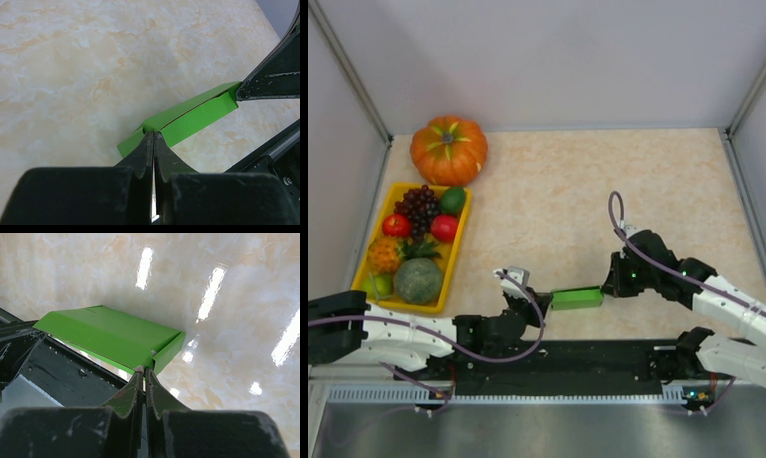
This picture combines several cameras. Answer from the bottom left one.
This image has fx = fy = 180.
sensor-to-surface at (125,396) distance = 8.8 cm.
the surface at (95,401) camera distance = 32.1 cm.
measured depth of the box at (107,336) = 16.3 cm.
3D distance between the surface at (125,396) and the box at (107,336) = 8.6 cm.
